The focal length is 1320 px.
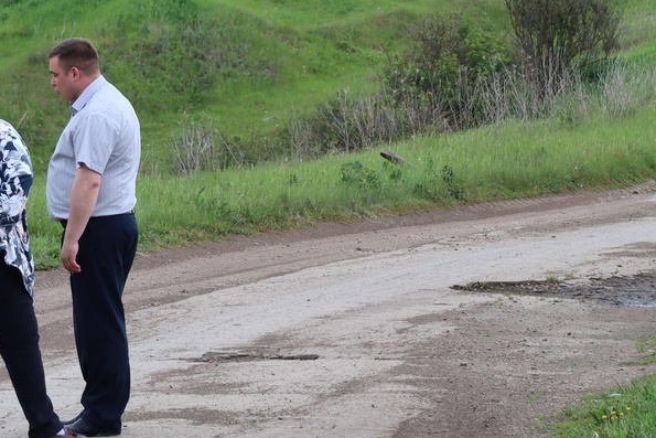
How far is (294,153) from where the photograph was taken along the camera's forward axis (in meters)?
23.6

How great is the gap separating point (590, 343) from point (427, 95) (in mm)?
16306

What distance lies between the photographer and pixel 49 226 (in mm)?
13916

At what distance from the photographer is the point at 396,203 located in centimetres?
1637

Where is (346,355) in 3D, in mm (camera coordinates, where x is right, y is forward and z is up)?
(116, 8454, -866)

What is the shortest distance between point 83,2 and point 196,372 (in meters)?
26.1

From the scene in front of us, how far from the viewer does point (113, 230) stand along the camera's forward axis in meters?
6.37

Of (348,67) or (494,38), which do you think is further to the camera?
(348,67)

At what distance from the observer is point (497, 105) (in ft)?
73.4

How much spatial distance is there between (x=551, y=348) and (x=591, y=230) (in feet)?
20.0

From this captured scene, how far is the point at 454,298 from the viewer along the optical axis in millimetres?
10549

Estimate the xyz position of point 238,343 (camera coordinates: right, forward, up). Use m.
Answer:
(-0.60, 8.96, -0.84)

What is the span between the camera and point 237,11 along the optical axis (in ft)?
109

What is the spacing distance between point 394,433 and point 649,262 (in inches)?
250

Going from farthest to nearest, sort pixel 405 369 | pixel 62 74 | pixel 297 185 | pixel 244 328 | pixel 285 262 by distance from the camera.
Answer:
pixel 297 185, pixel 285 262, pixel 244 328, pixel 405 369, pixel 62 74

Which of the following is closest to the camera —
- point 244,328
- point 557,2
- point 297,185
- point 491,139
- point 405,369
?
point 405,369

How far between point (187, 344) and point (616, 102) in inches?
583

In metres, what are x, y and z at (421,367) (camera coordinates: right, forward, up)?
(0.56, 8.02, -0.89)

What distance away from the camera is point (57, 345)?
916cm

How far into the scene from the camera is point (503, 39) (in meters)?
28.0

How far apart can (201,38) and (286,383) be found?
25028mm

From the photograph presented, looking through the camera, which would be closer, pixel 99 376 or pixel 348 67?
pixel 99 376
